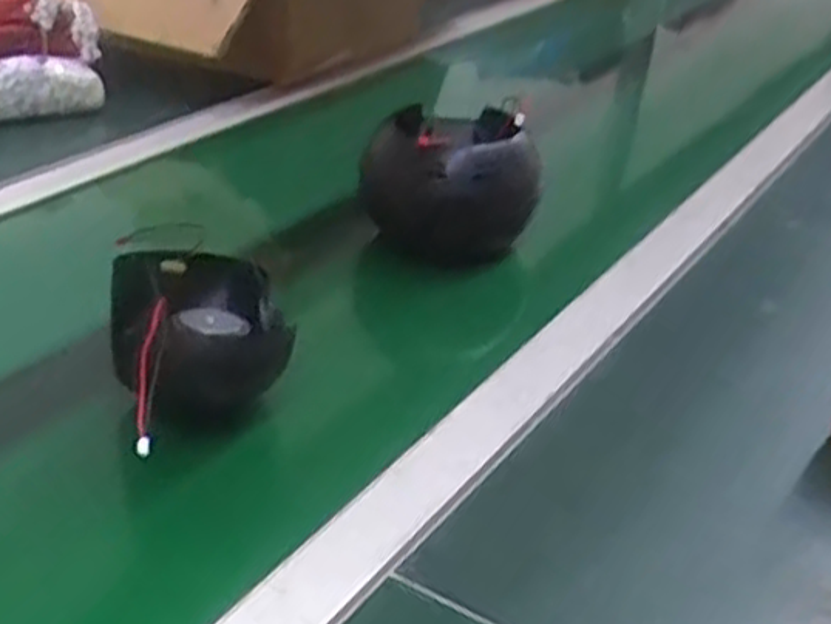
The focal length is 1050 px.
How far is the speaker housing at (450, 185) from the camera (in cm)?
80.5
